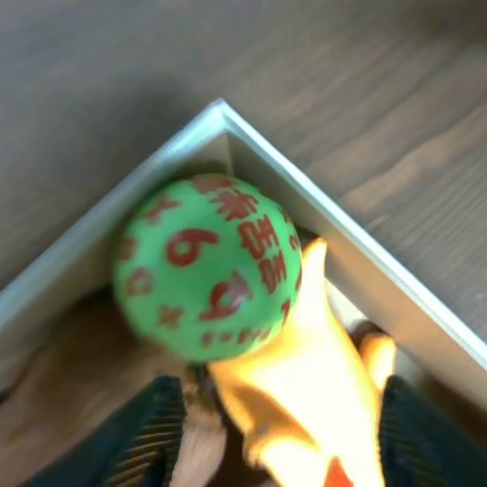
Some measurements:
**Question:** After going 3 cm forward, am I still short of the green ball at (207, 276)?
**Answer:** yes

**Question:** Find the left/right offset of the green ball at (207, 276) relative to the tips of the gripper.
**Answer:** left: 18 mm

